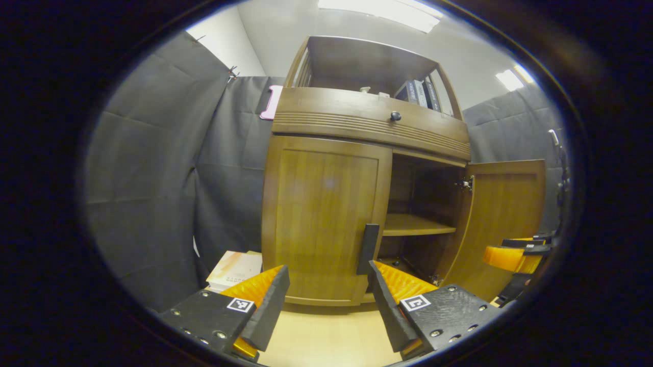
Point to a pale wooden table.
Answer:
[327, 336]

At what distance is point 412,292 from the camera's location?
0.07 m

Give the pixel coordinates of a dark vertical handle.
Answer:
(368, 249)
